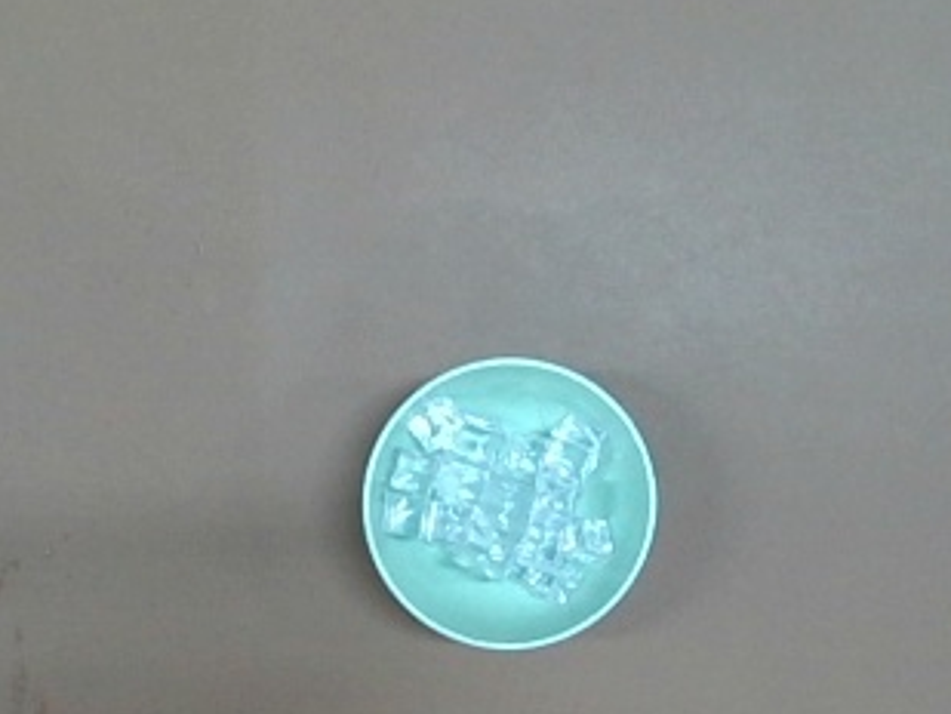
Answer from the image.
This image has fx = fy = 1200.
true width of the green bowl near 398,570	5.4 inches
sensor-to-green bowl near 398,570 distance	22.2 inches
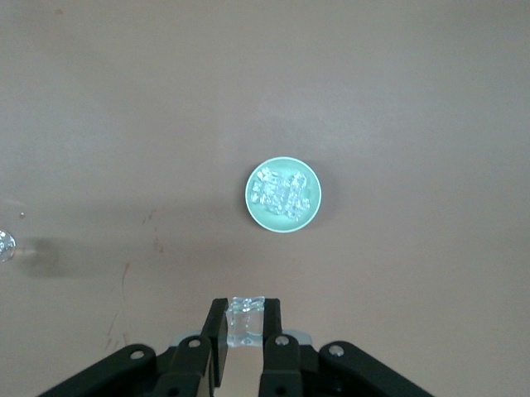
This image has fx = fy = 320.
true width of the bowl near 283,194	5.4 inches
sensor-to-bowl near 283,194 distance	23.5 inches
